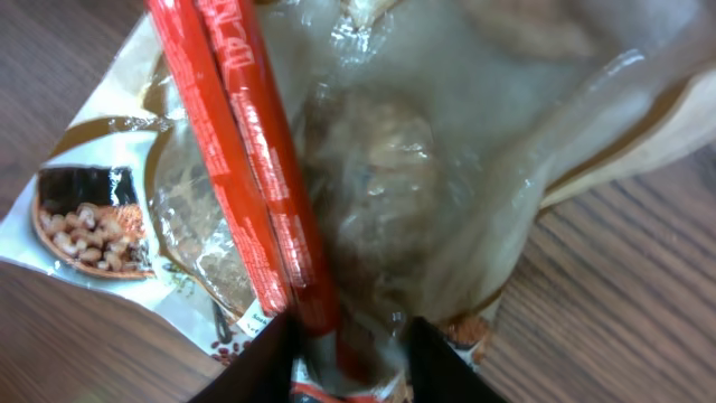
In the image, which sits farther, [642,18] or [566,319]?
[566,319]

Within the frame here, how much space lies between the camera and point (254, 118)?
7.3cm

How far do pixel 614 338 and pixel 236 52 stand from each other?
0.124 metres

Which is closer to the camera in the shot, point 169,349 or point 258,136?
point 258,136

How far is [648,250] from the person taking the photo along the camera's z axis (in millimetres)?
95

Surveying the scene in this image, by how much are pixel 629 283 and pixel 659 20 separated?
66 mm

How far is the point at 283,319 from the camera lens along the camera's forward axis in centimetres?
8.7

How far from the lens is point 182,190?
96mm

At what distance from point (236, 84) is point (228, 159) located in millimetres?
15

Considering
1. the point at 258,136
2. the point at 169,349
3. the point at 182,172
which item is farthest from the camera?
the point at 169,349

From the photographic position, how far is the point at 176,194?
0.096 m

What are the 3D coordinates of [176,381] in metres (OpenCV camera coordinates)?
(-0.083, 0.084, 0.167)

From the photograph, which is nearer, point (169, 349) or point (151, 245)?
point (151, 245)

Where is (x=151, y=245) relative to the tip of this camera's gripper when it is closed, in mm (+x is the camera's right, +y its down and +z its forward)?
(-57, -22, 6)

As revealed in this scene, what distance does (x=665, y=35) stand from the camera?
84mm

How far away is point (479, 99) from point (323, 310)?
0.218ft

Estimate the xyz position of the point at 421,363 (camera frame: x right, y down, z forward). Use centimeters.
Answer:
(1.3, 3.3, 7.3)

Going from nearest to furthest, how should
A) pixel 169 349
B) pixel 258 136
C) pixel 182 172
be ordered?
1. pixel 258 136
2. pixel 182 172
3. pixel 169 349

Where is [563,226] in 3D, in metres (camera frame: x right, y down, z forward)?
(0.058, 0.007, 0.100)

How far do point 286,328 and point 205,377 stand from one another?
106 mm

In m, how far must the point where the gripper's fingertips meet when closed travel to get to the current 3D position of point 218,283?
0.038

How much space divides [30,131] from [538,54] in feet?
0.656

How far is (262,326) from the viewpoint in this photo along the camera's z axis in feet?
0.307

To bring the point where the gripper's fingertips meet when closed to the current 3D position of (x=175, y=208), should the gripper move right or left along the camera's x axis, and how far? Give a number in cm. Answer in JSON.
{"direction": "left", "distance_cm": 4.8}

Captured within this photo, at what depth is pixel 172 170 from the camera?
0.096 metres

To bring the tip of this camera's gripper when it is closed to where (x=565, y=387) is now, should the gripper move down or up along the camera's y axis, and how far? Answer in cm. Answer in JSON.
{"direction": "down", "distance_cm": 2.3}

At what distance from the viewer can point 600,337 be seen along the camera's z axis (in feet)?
0.342
